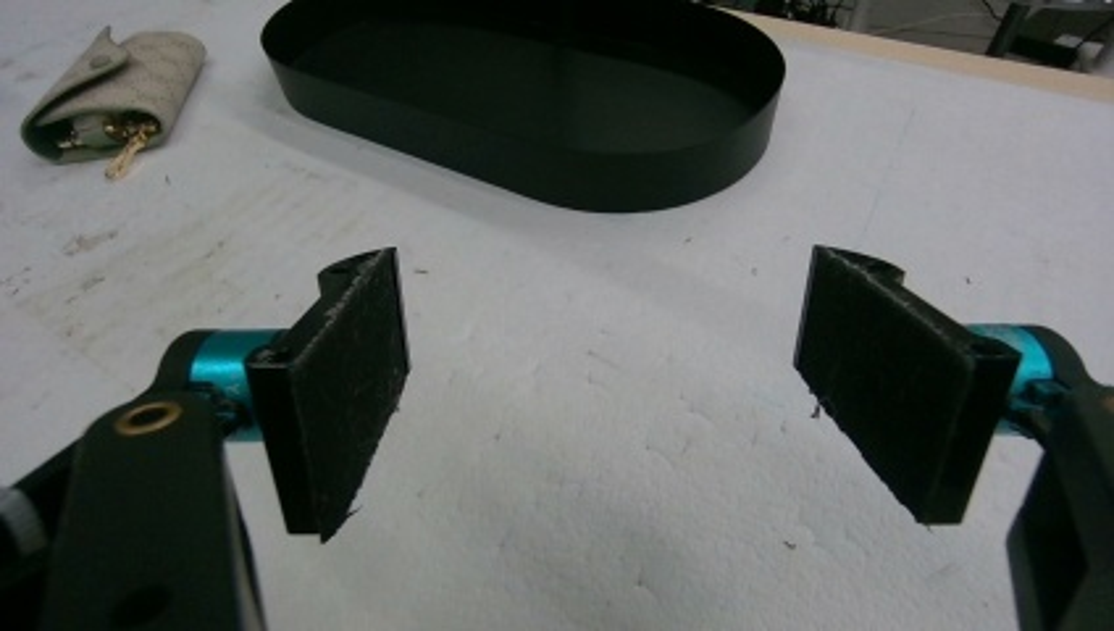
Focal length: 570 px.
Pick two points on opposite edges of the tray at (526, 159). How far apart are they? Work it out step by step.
True span: about 24.7 cm
Opposite edges: (292, 106), (776, 106)
Span in pixels = 776 - 292 = 484 px
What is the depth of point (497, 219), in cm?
24.6
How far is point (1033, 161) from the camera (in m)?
0.257
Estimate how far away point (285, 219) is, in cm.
25.3
